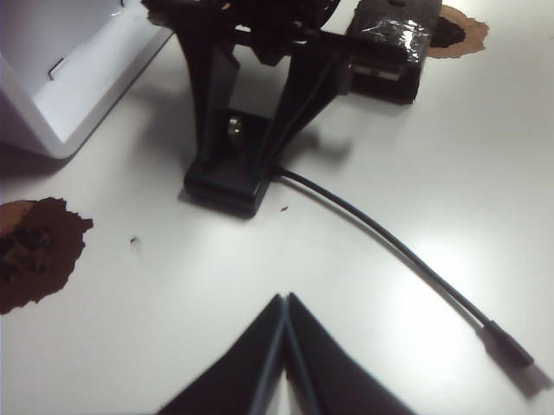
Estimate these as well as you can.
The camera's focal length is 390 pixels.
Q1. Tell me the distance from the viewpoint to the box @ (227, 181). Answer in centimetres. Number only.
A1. 24.8

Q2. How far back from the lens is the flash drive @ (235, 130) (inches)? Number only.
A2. 9.7

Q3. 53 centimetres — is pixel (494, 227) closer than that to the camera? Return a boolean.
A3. true

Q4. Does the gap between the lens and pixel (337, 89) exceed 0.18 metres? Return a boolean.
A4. true

